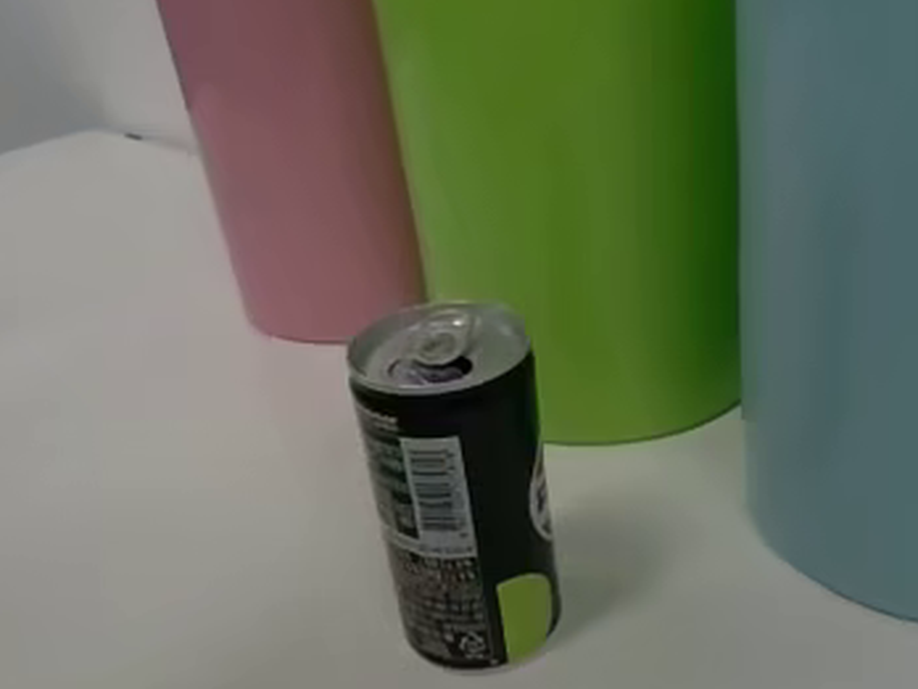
**What width must the gripper clear to close on the can @ (449, 428)? Roughly is fine. Tell me briefly.**
About 47 mm across.

**Figure out the length of the can @ (449, 428). Roughly is fine. Tell me briefly.**
It measures roughly 112 mm.

**When you look at this photo, can you tell me which of the two, the can @ (449, 428) or the lime green bin @ (560, 54), is positioned farther away from the camera that took it? Tell me briefly.**
It's the lime green bin.

**How far is the can @ (449, 428) from the lime green bin @ (560, 54)? Roughly is fine. Tell me briefly.**
Approximately 147 mm.

